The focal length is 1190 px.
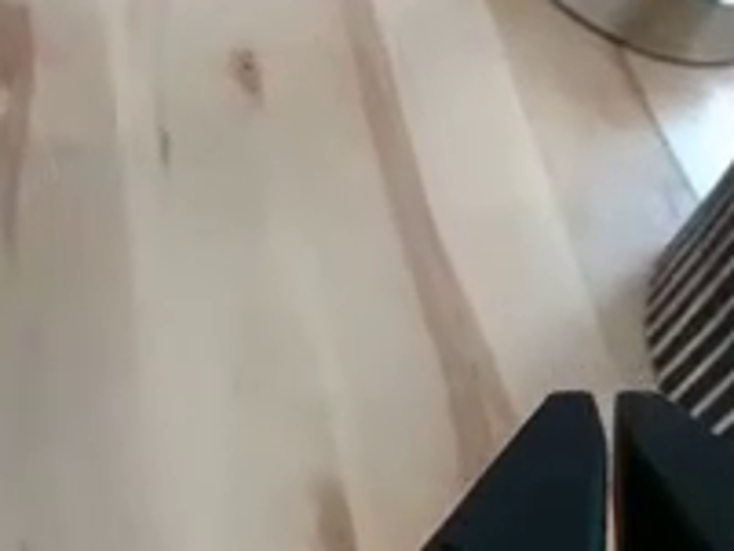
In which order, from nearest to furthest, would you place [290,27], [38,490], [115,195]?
[38,490]
[115,195]
[290,27]

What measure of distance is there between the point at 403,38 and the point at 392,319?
112 mm

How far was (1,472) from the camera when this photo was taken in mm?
271

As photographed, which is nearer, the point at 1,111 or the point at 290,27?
the point at 1,111

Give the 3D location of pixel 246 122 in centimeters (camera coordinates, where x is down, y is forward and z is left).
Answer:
(-4.5, 35.1, 3.4)

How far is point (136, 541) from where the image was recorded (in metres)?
0.270

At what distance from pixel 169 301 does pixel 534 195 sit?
12.3 cm

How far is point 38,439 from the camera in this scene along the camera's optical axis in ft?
0.912

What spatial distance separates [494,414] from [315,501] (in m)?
0.057

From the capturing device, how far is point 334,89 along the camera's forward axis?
370 millimetres

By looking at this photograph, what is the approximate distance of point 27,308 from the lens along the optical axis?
0.972 ft

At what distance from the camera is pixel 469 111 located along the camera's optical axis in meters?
0.383

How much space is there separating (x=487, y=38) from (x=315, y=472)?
0.181 metres

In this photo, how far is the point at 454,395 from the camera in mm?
317

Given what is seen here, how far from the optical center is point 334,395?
30.6 centimetres

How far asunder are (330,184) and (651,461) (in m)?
0.265

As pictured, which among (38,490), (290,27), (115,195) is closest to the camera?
(38,490)

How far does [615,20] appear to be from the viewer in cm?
42.2

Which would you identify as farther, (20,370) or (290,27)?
(290,27)

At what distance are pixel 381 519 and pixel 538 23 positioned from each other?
0.206 m

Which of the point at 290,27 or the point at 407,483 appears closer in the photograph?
the point at 407,483

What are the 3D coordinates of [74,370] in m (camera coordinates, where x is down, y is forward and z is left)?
(0.022, 0.290, 0.067)

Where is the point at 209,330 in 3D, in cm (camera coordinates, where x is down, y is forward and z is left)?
(1.4, 30.7, 3.8)
